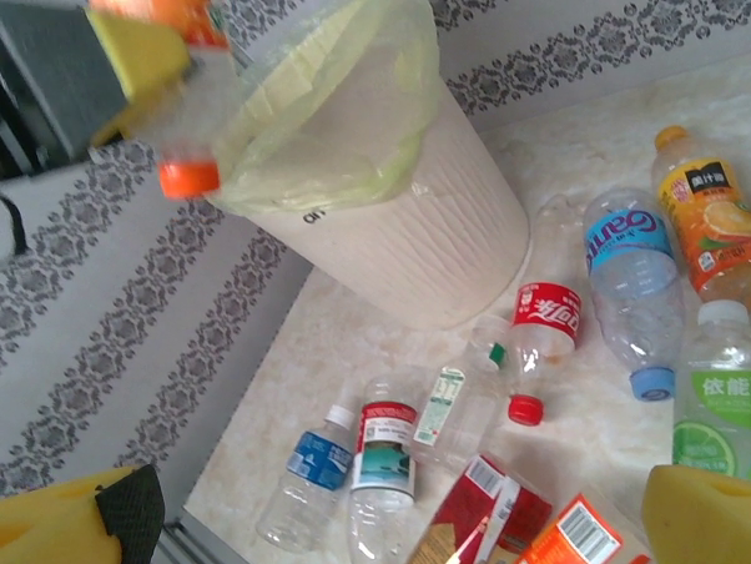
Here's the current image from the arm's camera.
Question: A list of the two items meant to run from left to right was accidentally written right to left. Which item heads that mistaken list, the barcode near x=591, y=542 or the green label near x=739, y=396?
Answer: The green label.

Question: If the camera pans left, does the red label near x=550, y=305 leave the frame earlier or later than whatever is at the centre right now?
Answer: Earlier.

Question: If someone behind the camera can't find the barcode, should I say check to the left or right of the green label near x=739, y=396?
Answer: Left.

Question: Scanning sideways across the image, starting from which edge, right or left, would the red label near x=550, y=305 turn up sooner?
Answer: Right.

Question: If this photo were turned upside down, which would then appear higher in it: the green label near x=739, y=396 or the red label near x=550, y=305?
Answer: The green label.

Question: If this photo were flipped upside down, would the green label near x=739, y=396 appear below the red label near x=550, y=305?
Answer: No.

